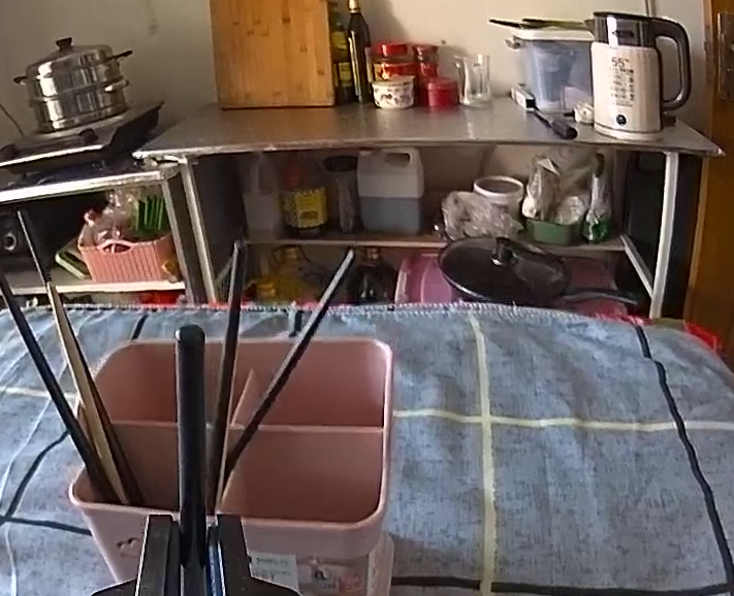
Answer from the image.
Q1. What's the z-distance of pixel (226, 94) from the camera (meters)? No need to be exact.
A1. Maybe 1.57 m.

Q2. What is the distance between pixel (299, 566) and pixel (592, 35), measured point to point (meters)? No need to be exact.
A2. The distance is about 1.30 m.

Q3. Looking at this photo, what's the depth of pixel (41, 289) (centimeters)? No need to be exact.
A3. Its depth is about 142 cm.

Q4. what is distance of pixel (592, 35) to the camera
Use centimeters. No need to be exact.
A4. Looks like 123 cm.

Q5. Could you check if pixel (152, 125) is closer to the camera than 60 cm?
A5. No

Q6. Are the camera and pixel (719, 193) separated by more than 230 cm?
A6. No

